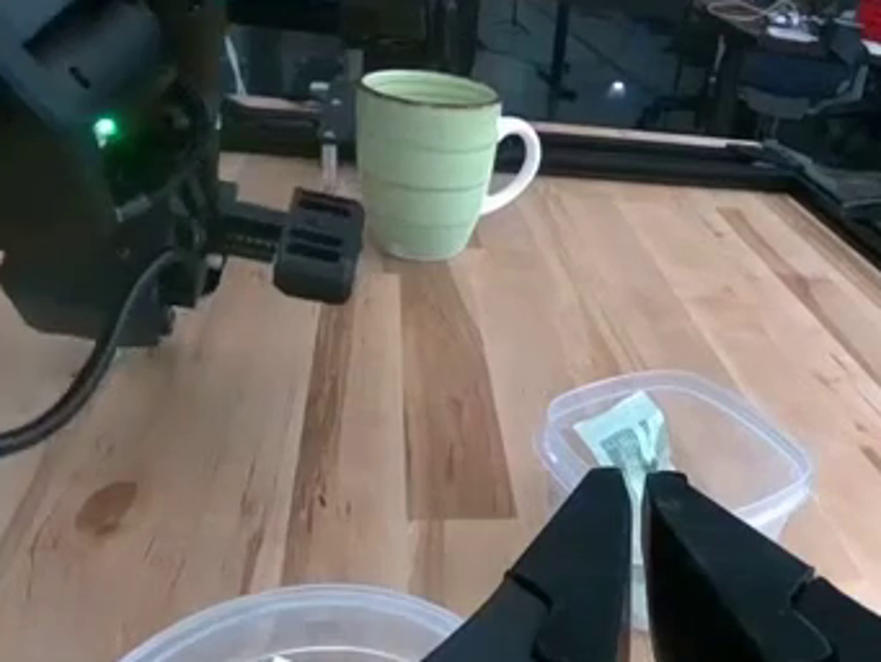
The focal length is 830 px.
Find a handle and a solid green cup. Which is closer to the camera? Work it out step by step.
Handle: at (512, 128), depth ≈ 54.3 cm
Solid green cup: at (432, 125), depth ≈ 48.6 cm
Compare the depths: 48.6 < 54.3
Closer to the camera: solid green cup
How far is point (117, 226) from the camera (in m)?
0.245
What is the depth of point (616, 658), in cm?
6.2
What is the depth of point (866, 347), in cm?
52.1
